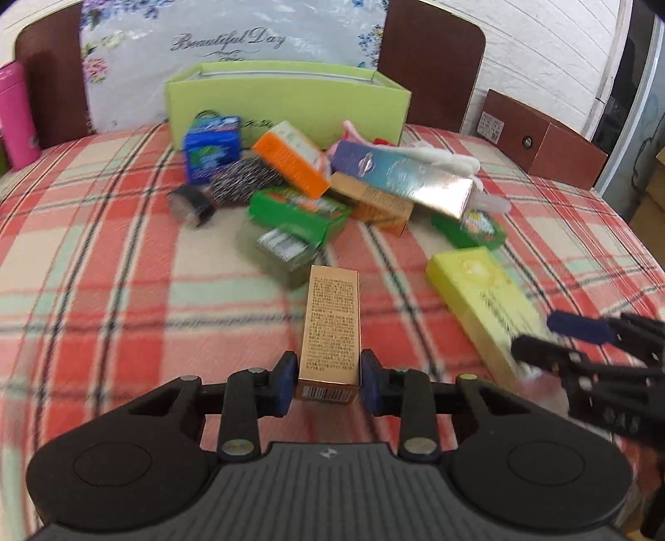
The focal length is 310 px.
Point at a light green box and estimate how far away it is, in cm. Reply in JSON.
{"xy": [315, 96], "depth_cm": 29.1}
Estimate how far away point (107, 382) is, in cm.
13.9
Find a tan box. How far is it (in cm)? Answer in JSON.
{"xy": [328, 376], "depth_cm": 13.2}
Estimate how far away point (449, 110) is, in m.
0.500
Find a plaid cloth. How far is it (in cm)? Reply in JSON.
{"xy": [116, 301], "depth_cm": 17.8}
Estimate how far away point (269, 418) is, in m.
0.146
